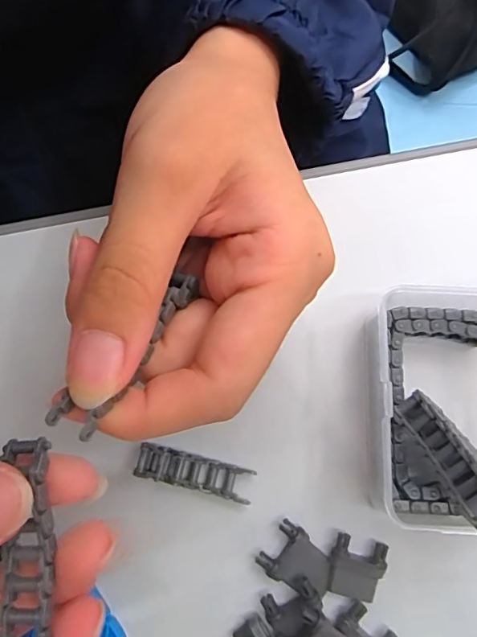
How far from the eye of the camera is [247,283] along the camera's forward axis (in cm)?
12.6

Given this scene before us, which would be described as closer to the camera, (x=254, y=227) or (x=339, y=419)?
(x=254, y=227)

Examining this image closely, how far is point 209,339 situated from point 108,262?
31mm

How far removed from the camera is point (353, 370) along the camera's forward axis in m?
0.182

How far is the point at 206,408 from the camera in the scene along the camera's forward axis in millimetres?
123

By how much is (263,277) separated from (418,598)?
0.402ft

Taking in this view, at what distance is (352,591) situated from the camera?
0.530ft

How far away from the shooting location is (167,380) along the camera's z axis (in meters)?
0.126

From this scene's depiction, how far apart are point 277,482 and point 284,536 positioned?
0.017 meters

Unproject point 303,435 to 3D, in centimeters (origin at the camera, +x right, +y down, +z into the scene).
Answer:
(2.3, 4.2, 17.6)

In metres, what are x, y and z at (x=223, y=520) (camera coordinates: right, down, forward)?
(-0.005, 0.069, 0.169)

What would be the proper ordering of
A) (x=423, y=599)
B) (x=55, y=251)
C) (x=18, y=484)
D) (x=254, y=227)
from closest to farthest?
(x=18, y=484) → (x=254, y=227) → (x=423, y=599) → (x=55, y=251)

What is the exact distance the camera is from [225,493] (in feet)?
0.554

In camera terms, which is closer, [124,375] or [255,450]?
[124,375]

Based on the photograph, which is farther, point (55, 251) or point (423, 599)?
point (55, 251)

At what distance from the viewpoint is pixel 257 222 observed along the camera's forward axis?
12.6 centimetres

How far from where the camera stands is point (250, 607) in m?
0.163

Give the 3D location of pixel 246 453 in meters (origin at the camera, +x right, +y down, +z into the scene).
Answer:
(0.003, 0.047, 0.173)

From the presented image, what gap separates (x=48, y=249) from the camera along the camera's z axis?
0.194m

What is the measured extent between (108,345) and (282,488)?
8.6 cm

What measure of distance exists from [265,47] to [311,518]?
0.162 metres

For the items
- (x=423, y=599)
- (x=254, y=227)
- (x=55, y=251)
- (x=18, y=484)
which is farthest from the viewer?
(x=55, y=251)

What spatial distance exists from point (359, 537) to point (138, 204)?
0.424ft
